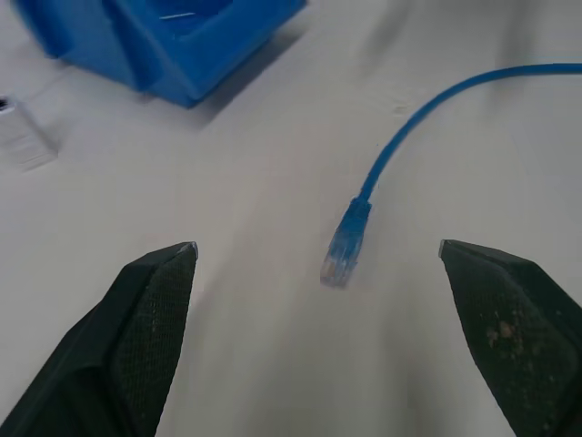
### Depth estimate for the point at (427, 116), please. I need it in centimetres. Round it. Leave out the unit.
21

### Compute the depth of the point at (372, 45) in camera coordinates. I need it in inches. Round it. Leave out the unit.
10

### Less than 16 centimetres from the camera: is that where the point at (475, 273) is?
Yes

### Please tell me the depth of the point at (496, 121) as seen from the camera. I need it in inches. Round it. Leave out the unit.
8

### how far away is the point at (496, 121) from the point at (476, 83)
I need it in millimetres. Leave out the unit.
36

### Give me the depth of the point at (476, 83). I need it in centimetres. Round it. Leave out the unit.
22

